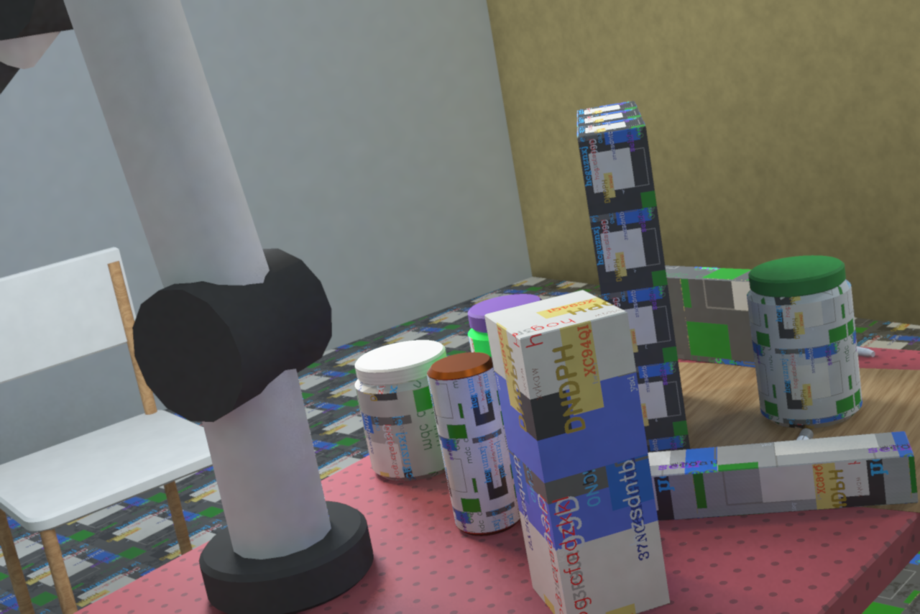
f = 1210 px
Query: What distance is the box at [634, 259] from the camera at?
Result: roughly 93 cm
Query: Please report the distance between the lens and the point at [336, 290].
Result: roughly 477 cm
Query: Quick one: depth of the point at [747, 357]?
Result: roughly 119 cm
Query: Which is farther from the spot the photo was taken from, the point at [673, 306] or the can at [474, 443]?
Result: the point at [673, 306]
Query: What distance is the point at [8, 258] from the camera at?
Result: roughly 401 cm
Query: Give me the depth of the jar at [400, 410].
Result: roughly 104 cm
Query: dist the box at [634, 259] to the jar at [400, 410]?
Result: roughly 25 cm
